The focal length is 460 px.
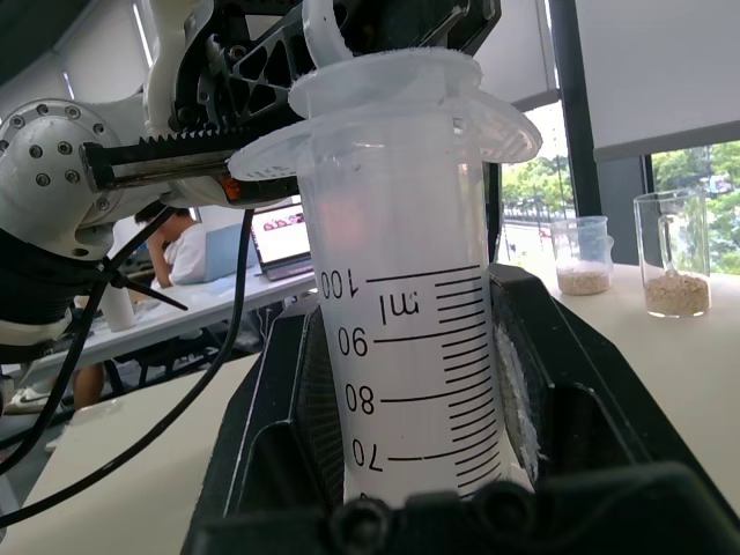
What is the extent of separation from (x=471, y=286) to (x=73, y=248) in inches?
8.20

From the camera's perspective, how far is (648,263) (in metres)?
0.441

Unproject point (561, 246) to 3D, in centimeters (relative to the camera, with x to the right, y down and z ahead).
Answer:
(24.6, -3.8, 56.6)

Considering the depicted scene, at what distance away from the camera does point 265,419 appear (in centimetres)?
6.3

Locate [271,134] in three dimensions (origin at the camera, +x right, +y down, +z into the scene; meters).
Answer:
(-0.016, -0.025, 0.078)

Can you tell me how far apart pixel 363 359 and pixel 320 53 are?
0.054 meters

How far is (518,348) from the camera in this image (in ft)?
0.233

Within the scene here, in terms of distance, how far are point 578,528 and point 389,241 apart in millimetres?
47

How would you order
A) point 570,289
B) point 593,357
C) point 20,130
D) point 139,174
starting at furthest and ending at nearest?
point 570,289 → point 20,130 → point 139,174 → point 593,357

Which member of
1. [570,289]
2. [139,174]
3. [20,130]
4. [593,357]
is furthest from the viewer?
[570,289]

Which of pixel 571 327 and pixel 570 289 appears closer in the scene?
pixel 571 327

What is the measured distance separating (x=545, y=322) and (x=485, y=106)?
3.8 centimetres

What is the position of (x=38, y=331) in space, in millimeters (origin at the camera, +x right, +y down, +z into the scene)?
(-169, 28, 234)

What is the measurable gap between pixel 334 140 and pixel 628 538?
0.067m

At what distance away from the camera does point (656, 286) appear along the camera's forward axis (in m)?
0.439

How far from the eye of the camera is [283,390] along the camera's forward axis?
0.226 ft

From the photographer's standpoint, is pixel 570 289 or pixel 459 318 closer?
pixel 459 318

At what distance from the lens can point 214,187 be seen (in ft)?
0.502

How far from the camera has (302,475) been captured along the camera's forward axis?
0.211 feet

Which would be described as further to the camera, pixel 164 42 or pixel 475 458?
pixel 164 42

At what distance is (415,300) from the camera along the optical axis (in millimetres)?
75

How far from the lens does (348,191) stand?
7.7 centimetres

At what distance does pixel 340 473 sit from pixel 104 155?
0.086 metres
